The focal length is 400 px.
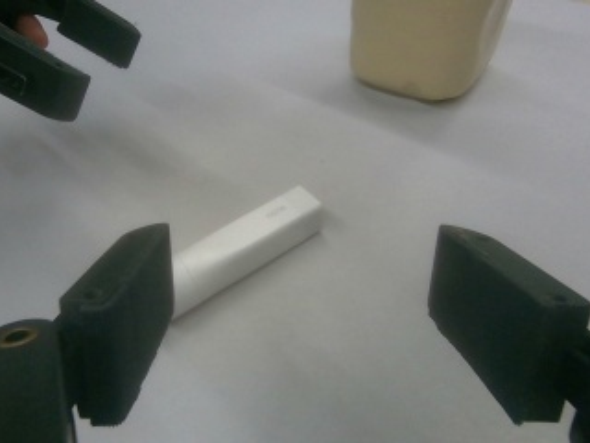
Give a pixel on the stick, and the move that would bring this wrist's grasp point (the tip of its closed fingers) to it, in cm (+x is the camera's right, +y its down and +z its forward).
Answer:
(244, 248), offset (-2.3, 0.5, 6.4)

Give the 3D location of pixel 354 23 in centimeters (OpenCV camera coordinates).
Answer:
(3.8, -12.8, 26.0)

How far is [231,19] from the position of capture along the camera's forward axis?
38.6cm

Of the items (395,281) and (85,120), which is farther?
(85,120)

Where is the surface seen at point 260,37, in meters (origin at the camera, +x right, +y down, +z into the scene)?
(-0.031, -0.164, 0.357)

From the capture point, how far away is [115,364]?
0.065 m

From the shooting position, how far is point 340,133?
26.0cm

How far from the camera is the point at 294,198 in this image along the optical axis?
0.195 m

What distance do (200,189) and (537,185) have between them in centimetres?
18.4

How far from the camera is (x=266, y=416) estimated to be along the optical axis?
0.489 ft

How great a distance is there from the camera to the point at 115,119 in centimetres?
28.5

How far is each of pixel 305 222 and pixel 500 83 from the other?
0.633 ft

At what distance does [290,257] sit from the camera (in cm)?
19.7

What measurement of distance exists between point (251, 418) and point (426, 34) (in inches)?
8.81

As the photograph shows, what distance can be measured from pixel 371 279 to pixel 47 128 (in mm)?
255

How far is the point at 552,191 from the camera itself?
0.717ft

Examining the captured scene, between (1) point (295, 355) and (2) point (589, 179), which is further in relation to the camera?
(2) point (589, 179)

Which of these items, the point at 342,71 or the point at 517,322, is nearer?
the point at 517,322
